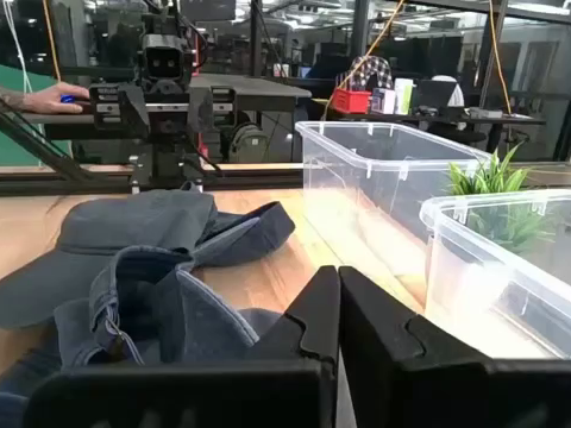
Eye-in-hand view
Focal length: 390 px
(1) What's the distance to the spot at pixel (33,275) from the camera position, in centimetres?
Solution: 31 cm.
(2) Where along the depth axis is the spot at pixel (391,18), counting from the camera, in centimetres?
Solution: 362 cm.
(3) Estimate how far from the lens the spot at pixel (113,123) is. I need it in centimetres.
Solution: 51 cm.
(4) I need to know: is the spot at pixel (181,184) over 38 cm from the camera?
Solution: Yes.
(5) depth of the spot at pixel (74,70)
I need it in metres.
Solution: 3.47 m.
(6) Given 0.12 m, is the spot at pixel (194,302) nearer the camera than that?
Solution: No.
